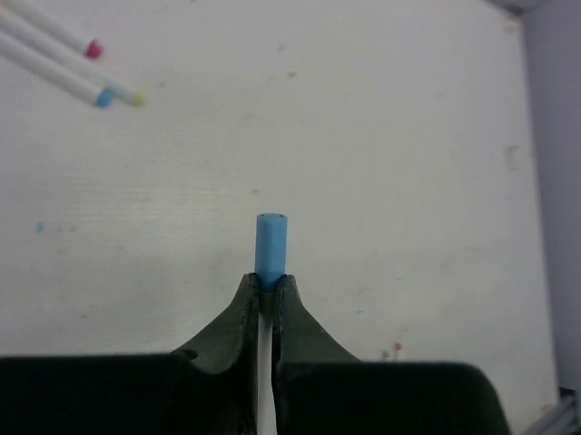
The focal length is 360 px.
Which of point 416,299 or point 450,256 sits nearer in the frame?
point 416,299

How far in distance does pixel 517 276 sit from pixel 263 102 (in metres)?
0.508

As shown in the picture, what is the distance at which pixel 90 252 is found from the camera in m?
0.237

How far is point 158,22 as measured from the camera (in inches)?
10.74

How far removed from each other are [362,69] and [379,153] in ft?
0.319

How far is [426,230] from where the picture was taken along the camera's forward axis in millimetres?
444

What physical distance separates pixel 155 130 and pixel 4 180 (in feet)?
0.326

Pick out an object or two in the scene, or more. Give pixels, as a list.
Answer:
- thin white pen (264, 362)

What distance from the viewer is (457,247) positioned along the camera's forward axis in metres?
0.480

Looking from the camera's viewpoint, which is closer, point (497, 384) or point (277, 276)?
point (277, 276)

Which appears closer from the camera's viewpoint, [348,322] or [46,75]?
[46,75]

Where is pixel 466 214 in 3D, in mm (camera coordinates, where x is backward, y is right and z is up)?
(-498, 240, 9)

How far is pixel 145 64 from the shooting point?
26.5cm

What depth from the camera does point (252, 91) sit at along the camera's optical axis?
316 millimetres

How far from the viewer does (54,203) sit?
0.227 metres

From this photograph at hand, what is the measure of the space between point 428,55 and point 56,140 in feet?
1.468

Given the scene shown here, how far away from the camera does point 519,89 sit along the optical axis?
62.6 centimetres

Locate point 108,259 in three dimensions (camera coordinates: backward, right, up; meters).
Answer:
(-0.243, -0.130, -0.027)
